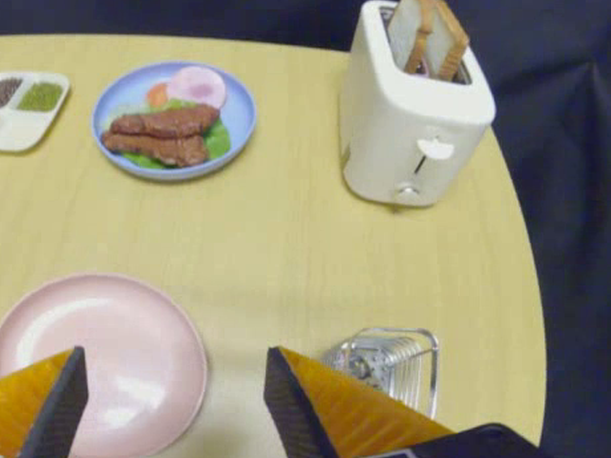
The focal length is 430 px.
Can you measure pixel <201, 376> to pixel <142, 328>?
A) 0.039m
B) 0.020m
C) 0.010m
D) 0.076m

D)

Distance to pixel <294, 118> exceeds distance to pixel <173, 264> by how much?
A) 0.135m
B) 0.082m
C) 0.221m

A)

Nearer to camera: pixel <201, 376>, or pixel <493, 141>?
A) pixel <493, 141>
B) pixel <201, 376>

B)

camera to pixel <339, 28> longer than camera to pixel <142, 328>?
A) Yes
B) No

A)

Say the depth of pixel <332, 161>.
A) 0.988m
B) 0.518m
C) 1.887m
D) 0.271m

B)

